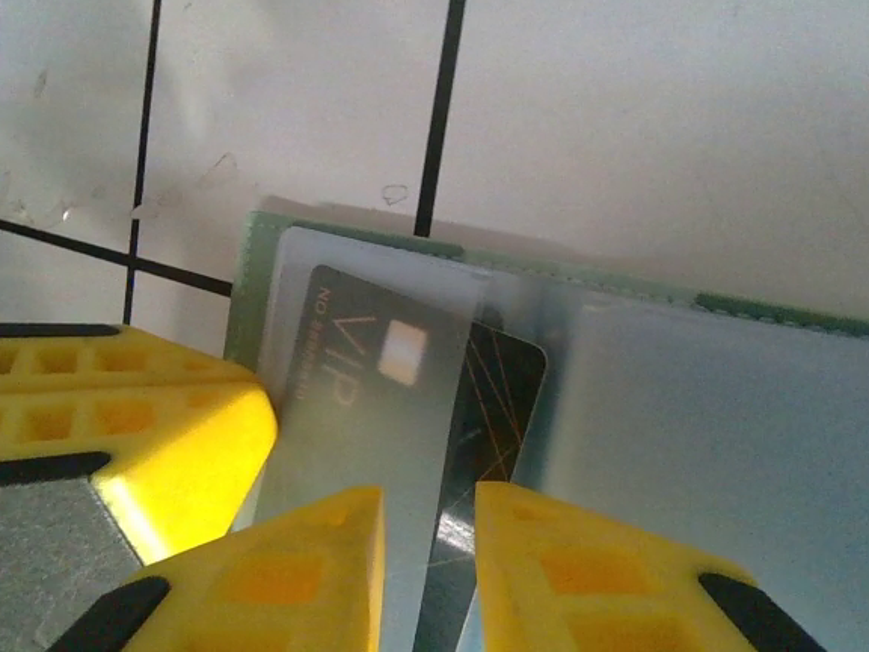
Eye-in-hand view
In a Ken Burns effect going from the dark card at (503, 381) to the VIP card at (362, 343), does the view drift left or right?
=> left
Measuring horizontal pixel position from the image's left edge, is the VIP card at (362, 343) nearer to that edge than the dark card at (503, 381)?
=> yes
